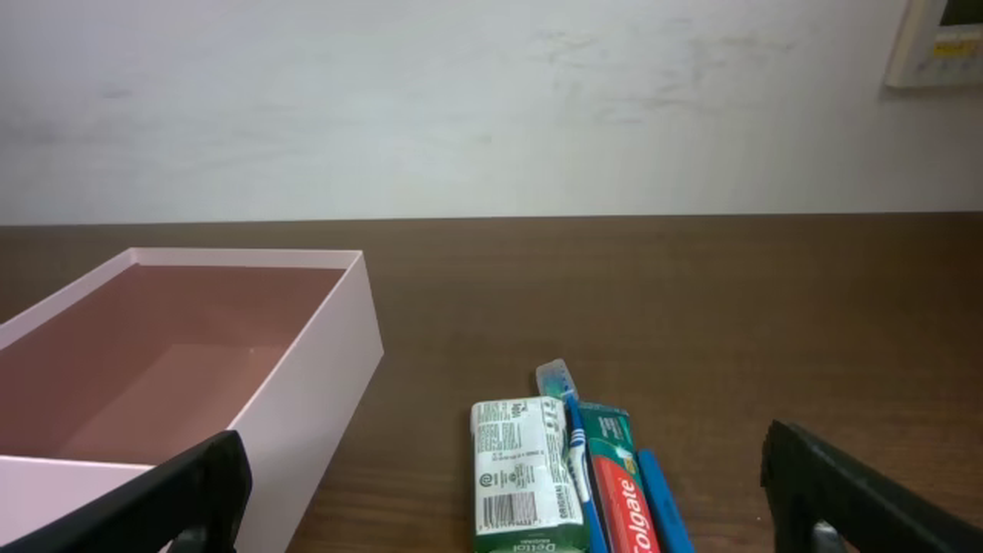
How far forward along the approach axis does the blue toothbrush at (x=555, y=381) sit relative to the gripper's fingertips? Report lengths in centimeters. About 21.2 cm.
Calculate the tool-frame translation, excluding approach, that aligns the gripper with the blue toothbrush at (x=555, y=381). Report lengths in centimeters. Go 4.6 cm to the right and 14.0 cm down.
